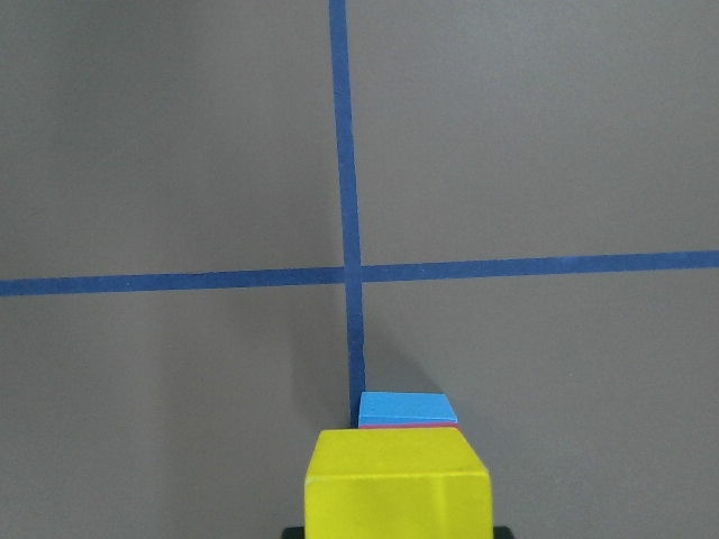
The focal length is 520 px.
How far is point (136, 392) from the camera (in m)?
0.319
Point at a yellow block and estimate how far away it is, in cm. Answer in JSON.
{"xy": [400, 483], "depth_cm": 14.4}
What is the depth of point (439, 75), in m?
0.308
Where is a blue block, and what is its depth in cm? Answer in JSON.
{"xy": [407, 407], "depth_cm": 28.6}
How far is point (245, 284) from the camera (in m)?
0.315
